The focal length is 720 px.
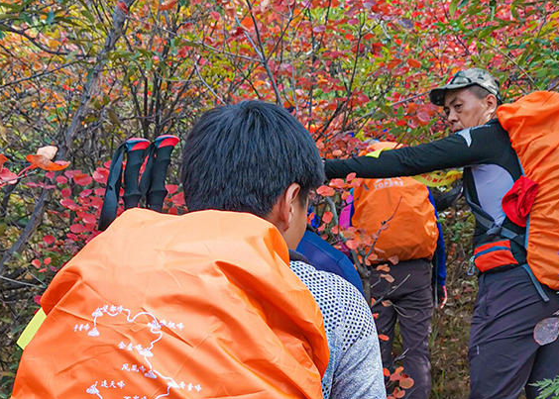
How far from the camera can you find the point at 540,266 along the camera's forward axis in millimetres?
3014

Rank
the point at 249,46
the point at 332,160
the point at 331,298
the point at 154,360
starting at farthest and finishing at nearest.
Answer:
the point at 249,46
the point at 332,160
the point at 331,298
the point at 154,360

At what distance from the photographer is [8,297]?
3518 millimetres

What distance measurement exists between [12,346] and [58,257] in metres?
0.48

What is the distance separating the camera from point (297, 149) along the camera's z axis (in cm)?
139

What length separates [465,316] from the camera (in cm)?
584

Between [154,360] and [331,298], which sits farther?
[331,298]

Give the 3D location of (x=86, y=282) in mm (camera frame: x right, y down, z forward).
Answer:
(-284, 124, 1085)

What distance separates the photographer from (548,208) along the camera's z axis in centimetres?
298

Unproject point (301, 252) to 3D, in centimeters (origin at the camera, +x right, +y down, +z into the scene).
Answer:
(5, 12, 164)

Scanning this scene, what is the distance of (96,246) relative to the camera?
113 cm

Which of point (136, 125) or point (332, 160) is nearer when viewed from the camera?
point (332, 160)

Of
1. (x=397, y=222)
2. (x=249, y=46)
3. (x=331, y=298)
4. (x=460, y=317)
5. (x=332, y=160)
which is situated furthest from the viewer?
(x=460, y=317)

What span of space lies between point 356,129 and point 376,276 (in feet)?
4.15

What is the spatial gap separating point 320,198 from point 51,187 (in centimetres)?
117

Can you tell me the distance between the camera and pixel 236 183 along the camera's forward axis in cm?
136

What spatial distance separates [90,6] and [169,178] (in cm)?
98

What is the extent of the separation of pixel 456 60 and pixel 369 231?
147cm

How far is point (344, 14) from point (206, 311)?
2.81m

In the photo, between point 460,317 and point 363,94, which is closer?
point 363,94

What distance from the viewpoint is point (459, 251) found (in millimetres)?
6365

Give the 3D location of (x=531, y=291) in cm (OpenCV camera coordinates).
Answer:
(112, 41, 310)

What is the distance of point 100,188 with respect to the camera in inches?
128
